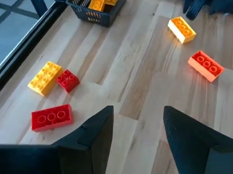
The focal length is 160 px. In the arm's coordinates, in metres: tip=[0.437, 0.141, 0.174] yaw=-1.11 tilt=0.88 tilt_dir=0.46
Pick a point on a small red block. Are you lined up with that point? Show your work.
Small red block: at (67, 79)
Going straight down, the gripper lands at: (133, 153)
Offset right in the picture ≈ -0.125 m
Offset up in the picture ≈ 0.131 m
Picture right, in the arm's axes = (cos(yaw), sin(yaw)) = (cos(-1.11), sin(-1.11)) = (0.445, -0.896)
Picture up, in the arm's axes = (-sin(yaw), cos(yaw)) = (0.896, 0.445)
Move = offset right × picture right + offset up × picture up = -0.125 × (0.445, -0.896) + 0.131 × (0.896, 0.445) = (0.062, 0.170) m
Target = tip + move = (0.437, 0.141) + (0.062, 0.170) = (0.499, 0.311) m
Distance to move = √(0.062² + 0.170²) = 0.181 m
Lined up (within 0.02 m)? 0.181 ≥ 0.02, so no
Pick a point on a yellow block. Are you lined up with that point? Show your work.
Yellow block: at (44, 77)
Going straight down, the gripper lands at: (133, 153)
Offset right in the picture ≈ -0.171 m
Offset up in the picture ≈ 0.133 m
Picture right, in the arm's axes = (cos(yaw), sin(yaw)) = (cos(-1.11), sin(-1.11)) = (0.445, -0.896)
Picture up, in the arm's axes = (-sin(yaw), cos(yaw)) = (0.896, 0.445)
Move = offset right × picture right + offset up × picture up = -0.171 × (0.445, -0.896) + 0.133 × (0.896, 0.445) = (0.043, 0.212) m
Target = tip + move = (0.437, 0.141) + (0.043, 0.212) = (0.480, 0.353) m
Distance to move = √(0.043² + 0.212²) = 0.216 m
Lined up (within 0.02 m)? 0.216 ≥ 0.02, so no
